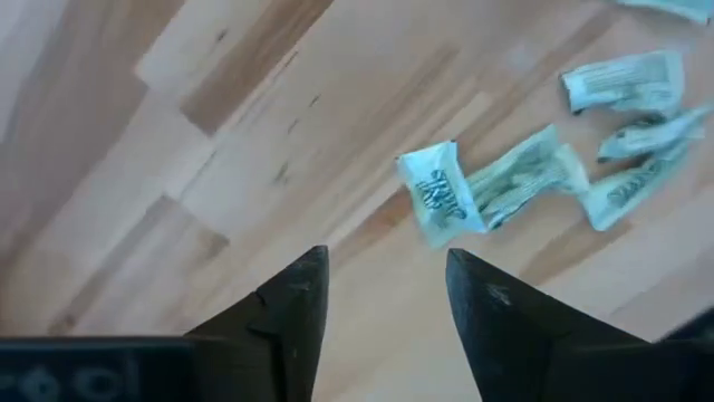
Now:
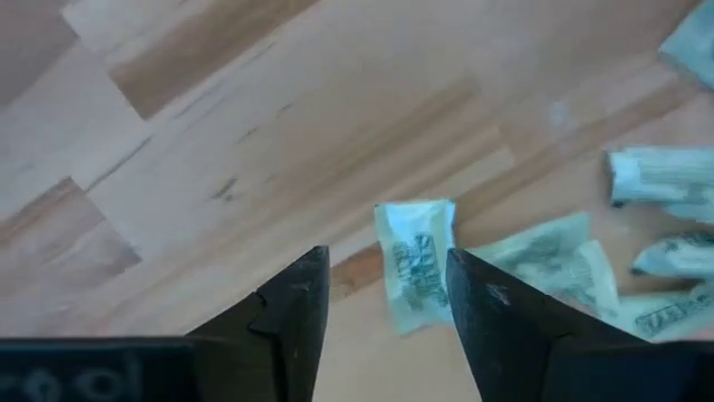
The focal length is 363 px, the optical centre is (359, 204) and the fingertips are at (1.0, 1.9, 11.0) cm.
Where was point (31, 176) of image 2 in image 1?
[137, 198]
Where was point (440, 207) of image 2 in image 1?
[444, 147]
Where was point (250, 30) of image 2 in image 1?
[277, 48]
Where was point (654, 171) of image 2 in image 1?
[597, 82]
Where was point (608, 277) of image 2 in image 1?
[580, 169]
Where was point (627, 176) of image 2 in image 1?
[578, 91]
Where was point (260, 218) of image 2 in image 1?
[312, 188]
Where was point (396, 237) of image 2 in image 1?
[417, 178]
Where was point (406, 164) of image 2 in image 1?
[413, 122]
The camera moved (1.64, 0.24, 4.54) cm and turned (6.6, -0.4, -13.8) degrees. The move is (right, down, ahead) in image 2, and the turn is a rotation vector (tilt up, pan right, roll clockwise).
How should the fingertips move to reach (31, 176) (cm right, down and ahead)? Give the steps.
Same point in image 1: (137, 198)
Lens distortion: small
Without the rotation = (137, 198) rotated by (-6.6, 0.4, 13.8) degrees = (144, 187)
Shift in x = 144 - 31 = 113 px
Pixels from centre = 144 - 359 = -215 px
Depth = (focal length · move right - pixels from centre · move ahead) / shift = (363 · 1.64 - (-215) · 4.54) / 113 = (595.32 - (-976.1)) / 113 = 1571.42 / 113 = 13.9 cm
Right of the camera ≈ -12.8 cm
Down from the camera ≈ -1.1 cm
Offset = (right, down, depth) - fingertips = (-12.8, -1.1, 13.9) - (1.0, 1.9, 11.0) = (-13.8, -3.0, 2.9) cm
Between the fingers? no
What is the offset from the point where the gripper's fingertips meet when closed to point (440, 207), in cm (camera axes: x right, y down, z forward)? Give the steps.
Same point in image 1: (444, 147)
Lens distortion: small
Without the rotation = (444, 147) rotated by (-6.6, 0.4, 13.8) degrees = (452, 211)
Shift in x = 452 - 440 = 12 px
Pixels from centre = 452 - 359 = 93 px
Depth = (focal length · move right - pixels from centre · move ahead) / shift = (363 · 1.64 - 93 · 4.54) / 12 = (595.32 - 422.22) / 12 = 173.1 / 12 = 14.4 cm
Right of the camera = (x - centre x) · depth / focal length = (440 - 359) · 14.4 / 363 = 3.2 cm
Down from the camera = (y - centre y) · depth / focal length = (207 - 204) · 14.4 / 363 = 0.1 cm
Offset = (right, down, depth) - fingertips = (3.2, 0.1, 14.4) - (1.0, 1.9, 11.0) = (2.2, -1.8, 3.4) cm
Between the fingers? no
